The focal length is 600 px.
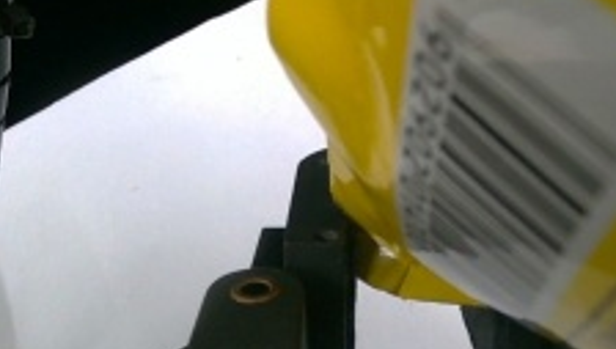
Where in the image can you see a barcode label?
(526, 141)

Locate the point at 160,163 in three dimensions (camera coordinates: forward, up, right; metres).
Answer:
(0.316, 0.006, -0.075)

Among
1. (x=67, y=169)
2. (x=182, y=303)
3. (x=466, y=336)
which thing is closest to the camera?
(x=466, y=336)

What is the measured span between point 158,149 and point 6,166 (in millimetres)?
94

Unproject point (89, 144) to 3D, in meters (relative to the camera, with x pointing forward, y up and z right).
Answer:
(0.342, 0.017, -0.120)

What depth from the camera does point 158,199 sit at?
0.300 metres

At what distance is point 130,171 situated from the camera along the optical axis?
1.044 feet

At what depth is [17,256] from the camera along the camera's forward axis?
0.987 ft

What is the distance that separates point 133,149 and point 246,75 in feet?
0.244

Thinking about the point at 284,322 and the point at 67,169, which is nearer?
the point at 284,322

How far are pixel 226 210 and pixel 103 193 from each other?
0.073 metres

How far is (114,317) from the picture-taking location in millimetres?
261

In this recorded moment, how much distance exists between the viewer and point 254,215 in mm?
276

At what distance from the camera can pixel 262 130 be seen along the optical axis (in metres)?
0.312

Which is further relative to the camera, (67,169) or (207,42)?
(207,42)

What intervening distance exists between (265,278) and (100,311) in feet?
0.688

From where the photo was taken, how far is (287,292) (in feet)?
0.247

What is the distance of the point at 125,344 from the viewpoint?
0.822 ft
